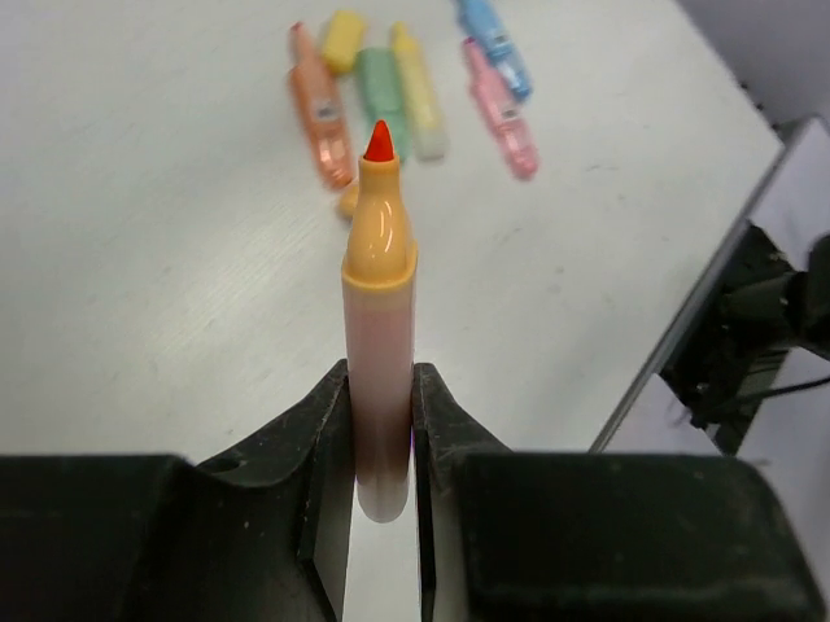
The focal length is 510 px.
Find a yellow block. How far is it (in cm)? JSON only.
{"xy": [346, 26], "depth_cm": 34.4}
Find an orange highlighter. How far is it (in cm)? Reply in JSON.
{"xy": [313, 84], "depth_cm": 33.2}
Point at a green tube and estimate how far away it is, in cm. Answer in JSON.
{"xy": [379, 83], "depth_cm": 35.2}
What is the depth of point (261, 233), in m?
0.317
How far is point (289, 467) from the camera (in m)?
0.072
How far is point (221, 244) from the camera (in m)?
0.307
